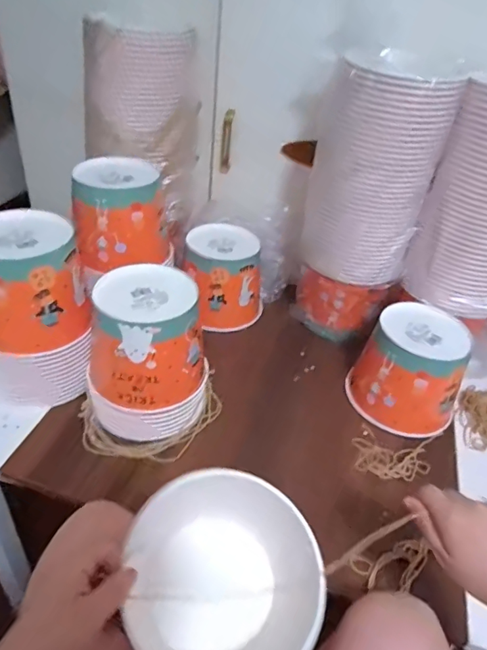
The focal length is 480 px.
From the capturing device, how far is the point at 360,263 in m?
0.770

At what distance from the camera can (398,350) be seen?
2.159 feet

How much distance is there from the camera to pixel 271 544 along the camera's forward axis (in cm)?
46.2

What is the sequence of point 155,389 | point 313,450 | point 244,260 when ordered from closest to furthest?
point 155,389, point 313,450, point 244,260

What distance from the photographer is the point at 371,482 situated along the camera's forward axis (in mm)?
634

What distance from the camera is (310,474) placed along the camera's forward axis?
2.122 feet

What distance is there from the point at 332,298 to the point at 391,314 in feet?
0.384

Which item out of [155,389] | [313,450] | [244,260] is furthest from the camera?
[244,260]

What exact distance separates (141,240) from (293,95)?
406 millimetres

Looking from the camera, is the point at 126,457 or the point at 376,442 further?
the point at 376,442

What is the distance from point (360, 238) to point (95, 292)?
41.3 centimetres

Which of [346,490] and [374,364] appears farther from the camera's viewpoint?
[374,364]

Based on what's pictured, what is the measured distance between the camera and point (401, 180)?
69.6 centimetres

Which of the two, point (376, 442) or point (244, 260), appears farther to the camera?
point (244, 260)

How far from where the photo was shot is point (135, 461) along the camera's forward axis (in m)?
0.623

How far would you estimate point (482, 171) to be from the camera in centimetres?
64.2

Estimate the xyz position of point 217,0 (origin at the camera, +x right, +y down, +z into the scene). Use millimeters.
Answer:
(-43, -542, 796)

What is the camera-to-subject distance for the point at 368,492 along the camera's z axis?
62.5cm

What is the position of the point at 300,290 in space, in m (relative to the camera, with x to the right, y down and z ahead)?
(0.105, -0.063, 0.878)

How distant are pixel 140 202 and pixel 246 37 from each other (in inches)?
14.96

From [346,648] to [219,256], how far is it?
22.25 inches

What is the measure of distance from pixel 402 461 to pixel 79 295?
497 mm

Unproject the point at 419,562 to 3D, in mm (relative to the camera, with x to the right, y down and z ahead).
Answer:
(202, 271, 549)
